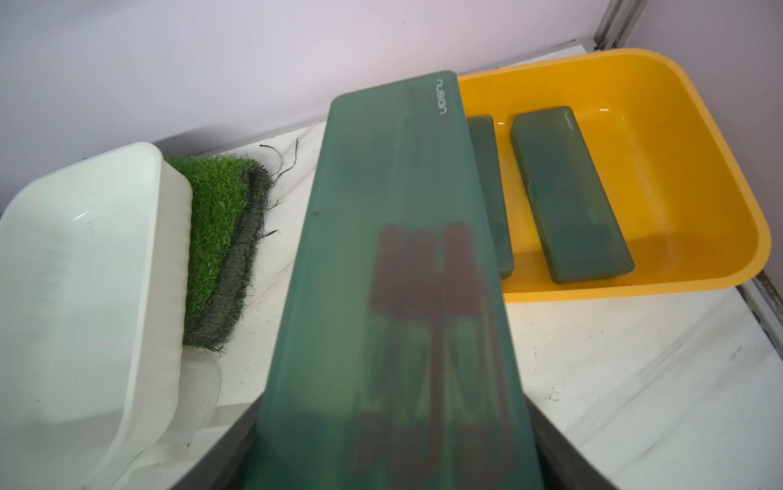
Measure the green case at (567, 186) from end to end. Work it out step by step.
Physical size ≈ 19.4 cm
Edges: (544, 110), (595, 278)
Size in the image = √((595 − 544)² + (278 − 110)²) = 176 px
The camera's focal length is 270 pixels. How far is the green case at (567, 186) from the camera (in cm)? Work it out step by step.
Depth = focal length × physical size / size in the image = 270 × 19.4 / 176 = 29.8 cm
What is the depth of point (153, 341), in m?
0.28
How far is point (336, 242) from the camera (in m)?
0.09
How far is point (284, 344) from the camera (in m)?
0.08
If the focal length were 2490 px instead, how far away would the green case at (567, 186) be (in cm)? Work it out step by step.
Depth = focal length × physical size / size in the image = 2490 × 19.4 / 176 = 274.5 cm
